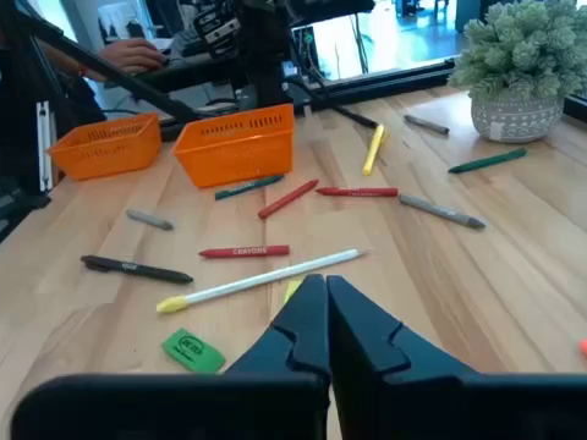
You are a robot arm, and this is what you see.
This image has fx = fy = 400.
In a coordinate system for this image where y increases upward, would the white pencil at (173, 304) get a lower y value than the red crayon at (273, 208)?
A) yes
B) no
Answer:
A
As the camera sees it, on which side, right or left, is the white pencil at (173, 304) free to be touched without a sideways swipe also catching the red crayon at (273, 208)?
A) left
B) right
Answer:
A
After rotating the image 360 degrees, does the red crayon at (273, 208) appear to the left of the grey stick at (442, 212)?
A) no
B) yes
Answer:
B
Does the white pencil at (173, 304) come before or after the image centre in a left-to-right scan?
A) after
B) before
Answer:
B
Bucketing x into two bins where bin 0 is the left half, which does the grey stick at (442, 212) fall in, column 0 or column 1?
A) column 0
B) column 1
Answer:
B
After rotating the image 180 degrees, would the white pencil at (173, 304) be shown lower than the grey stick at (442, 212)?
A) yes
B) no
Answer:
B
